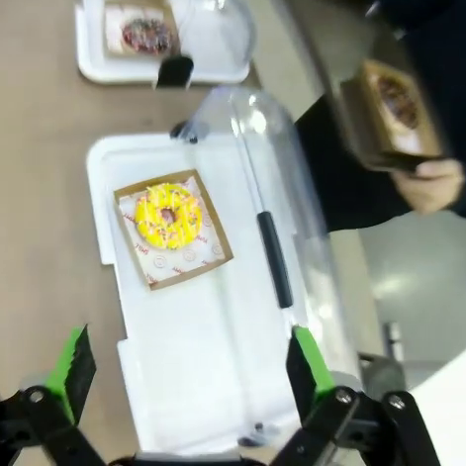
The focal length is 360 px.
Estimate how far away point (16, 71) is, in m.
0.503
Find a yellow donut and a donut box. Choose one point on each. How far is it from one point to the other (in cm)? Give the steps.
Yellow donut: at (167, 213), depth ≈ 49.1 cm
Donut box: at (163, 267), depth ≈ 48.6 cm
Difference across the image ≈ 7.4 cm
Depth difference = 49.1 − 48.6 = 0.5 cm
Straight-line distance = √(difference across the image² + depth difference²) = √(7.4² + 0.5²) = 7.4 cm
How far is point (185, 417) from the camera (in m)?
0.443
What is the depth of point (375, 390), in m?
1.118
